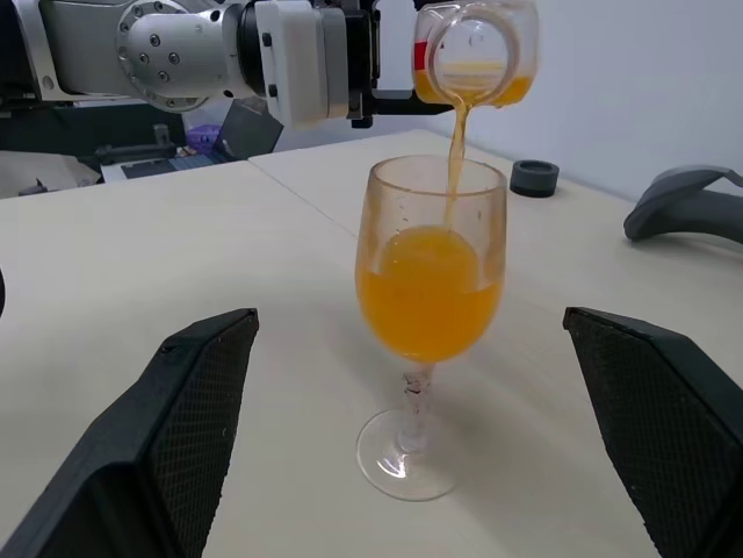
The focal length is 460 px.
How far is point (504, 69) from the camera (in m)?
0.181
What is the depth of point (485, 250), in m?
0.193
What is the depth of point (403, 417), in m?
0.287
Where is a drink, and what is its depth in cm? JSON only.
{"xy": [426, 307], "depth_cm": 19.4}
